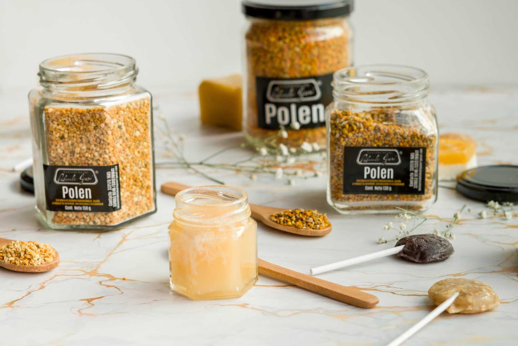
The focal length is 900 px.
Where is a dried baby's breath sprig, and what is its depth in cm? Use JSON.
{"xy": [255, 162], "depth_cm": 68.9}
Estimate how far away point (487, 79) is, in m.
0.909
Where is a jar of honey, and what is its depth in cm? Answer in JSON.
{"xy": [212, 243], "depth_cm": 46.3}
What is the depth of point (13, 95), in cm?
88.9
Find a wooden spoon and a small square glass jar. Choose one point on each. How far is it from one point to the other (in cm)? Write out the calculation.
Wooden spoon: pixel (256, 212), depth ≈ 56.7 cm
Small square glass jar: pixel (92, 142), depth ≈ 53.2 cm
Offset in the image plane ≈ 10.6 cm
Depth offset = 56.7 - 53.2 = 3.5 cm
Distance = sqrt(offset in the image plane^2 + depth offset^2) = sqrt(10.6^2 + 3.5^2) = 11.2 cm
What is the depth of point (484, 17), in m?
0.877
